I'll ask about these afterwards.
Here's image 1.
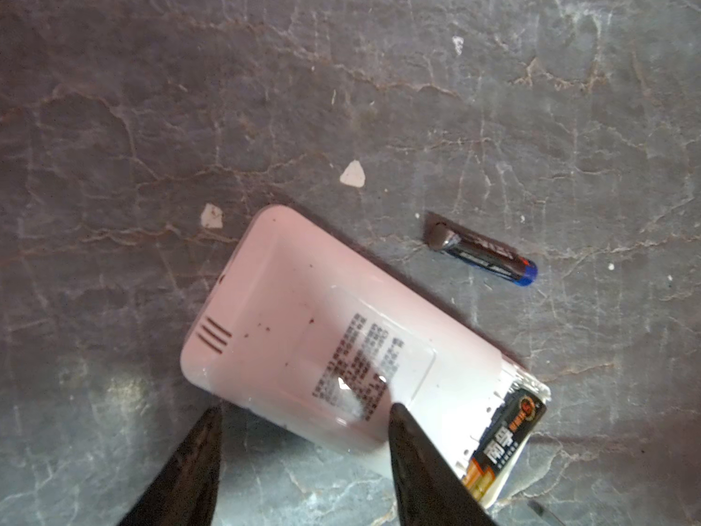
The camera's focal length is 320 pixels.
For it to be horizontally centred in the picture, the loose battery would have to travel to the left.
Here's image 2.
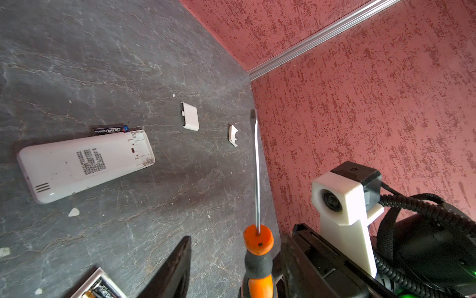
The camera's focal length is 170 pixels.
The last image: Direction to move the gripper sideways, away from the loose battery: right.
